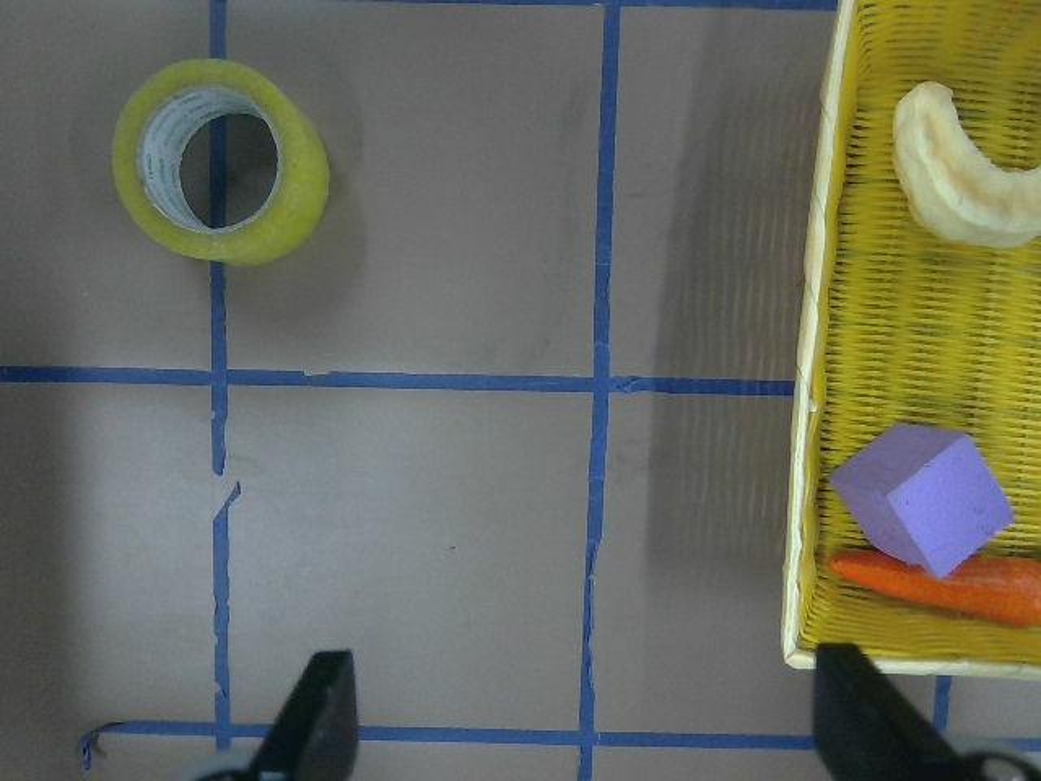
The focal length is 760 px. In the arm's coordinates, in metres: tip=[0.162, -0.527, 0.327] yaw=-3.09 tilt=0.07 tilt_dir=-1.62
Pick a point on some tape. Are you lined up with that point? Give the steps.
Tape: pixel (189, 93)
Spot straight below the gripper: (544, 467)
Offset right in the image ≈ -0.194 m
Offset up in the image ≈ 0.223 m
Image right, in the arm's axes = (cos(yaw), sin(yaw)) = (cos(-3.09), sin(-3.09)) = (-0.999, -0.052)
Image up, in the arm's axes = (-sin(yaw), cos(yaw)) = (0.052, -0.999)
Move = offset right * image right + offset up * image up = -0.194 * (-0.999, -0.052) + 0.223 * (0.052, -0.999) = (0.205, -0.213) m
New position = tip + move = (0.162, -0.527) + (0.205, -0.213) = (0.367, -0.740) m
Distance to move = sqrt(0.205^2 + (-0.213)^2) = 0.296 m
Lined up (within 0.02 m)? 0.296 >= 0.02, so no
